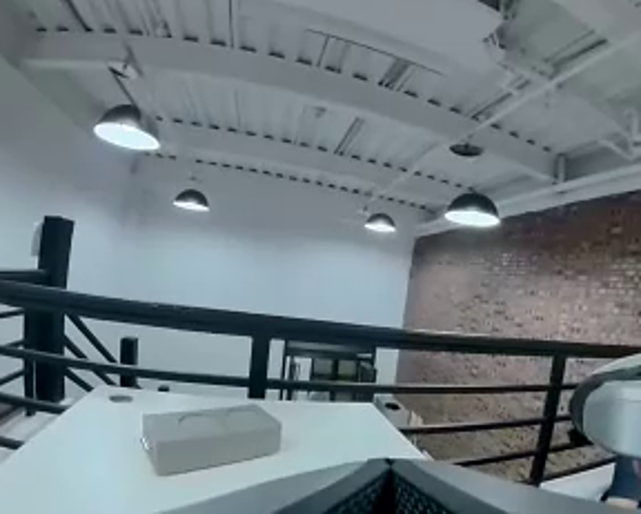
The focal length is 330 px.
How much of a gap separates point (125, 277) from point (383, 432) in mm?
6853

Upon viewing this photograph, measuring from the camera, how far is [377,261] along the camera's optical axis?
23.851 feet

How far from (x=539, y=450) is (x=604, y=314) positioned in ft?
6.921

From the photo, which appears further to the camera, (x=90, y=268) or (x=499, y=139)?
(x=90, y=268)

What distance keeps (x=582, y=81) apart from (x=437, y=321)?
15.234 feet

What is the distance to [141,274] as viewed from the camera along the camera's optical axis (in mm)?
6419

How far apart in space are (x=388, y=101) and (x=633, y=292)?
300.9 cm

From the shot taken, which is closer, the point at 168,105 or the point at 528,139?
the point at 528,139

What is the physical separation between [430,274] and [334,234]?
85.36 inches

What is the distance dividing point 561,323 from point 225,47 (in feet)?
14.624

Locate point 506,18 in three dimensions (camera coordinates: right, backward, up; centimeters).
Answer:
(116.0, -184.4, 166.5)

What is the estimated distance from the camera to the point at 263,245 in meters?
6.894

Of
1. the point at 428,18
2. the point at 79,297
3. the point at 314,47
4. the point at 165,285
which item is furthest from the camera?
the point at 165,285

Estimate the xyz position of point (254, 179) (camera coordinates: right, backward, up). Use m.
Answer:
(-1.354, -6.992, 1.595)

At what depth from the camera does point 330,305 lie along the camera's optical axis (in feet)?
23.058

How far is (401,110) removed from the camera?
314.4 cm

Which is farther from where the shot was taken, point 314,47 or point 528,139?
point 528,139

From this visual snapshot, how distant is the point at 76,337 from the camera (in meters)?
4.215

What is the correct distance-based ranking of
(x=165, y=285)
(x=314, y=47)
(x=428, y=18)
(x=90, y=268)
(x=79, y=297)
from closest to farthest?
(x=79, y=297), (x=428, y=18), (x=314, y=47), (x=90, y=268), (x=165, y=285)

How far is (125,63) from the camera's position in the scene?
2356mm

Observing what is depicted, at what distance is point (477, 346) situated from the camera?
1.254 metres

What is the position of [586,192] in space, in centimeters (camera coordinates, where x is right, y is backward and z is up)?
(289.0, -302.0, 81.5)

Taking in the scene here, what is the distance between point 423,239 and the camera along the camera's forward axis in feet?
23.201
